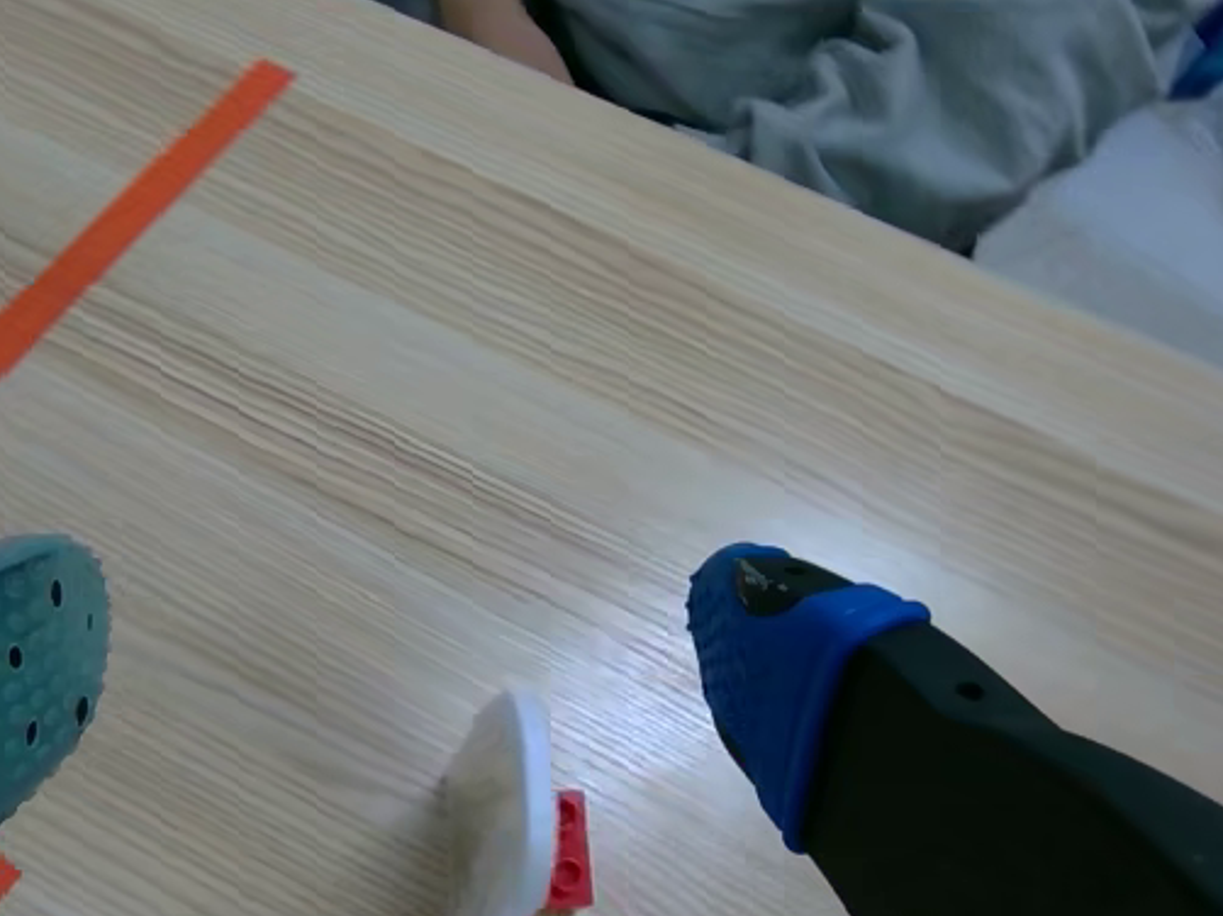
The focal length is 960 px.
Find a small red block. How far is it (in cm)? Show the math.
Pixel: (573, 851)
Edges: (570, 790), (570, 909)
Apparent span = 909 - 790 = 119 px
Real span ≈ 3.4 cm
Depth = focal length * real span / apparent span = 960 * 3.4 / 119 = 27.4 cm
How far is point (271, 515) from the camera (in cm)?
32.6
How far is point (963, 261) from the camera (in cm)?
41.6
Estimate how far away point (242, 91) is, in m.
0.414
